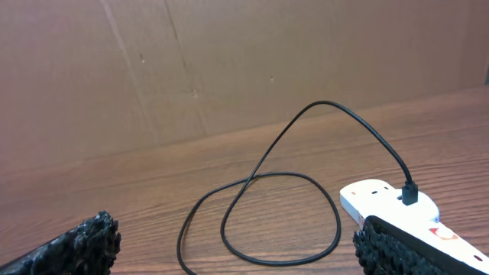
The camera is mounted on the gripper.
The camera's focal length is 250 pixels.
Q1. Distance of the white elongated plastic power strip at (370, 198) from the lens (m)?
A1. It's 0.302 metres away.

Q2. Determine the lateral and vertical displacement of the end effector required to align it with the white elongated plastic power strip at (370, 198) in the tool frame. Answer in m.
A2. Move the gripper 0.156 metres right and 0.123 metres down.

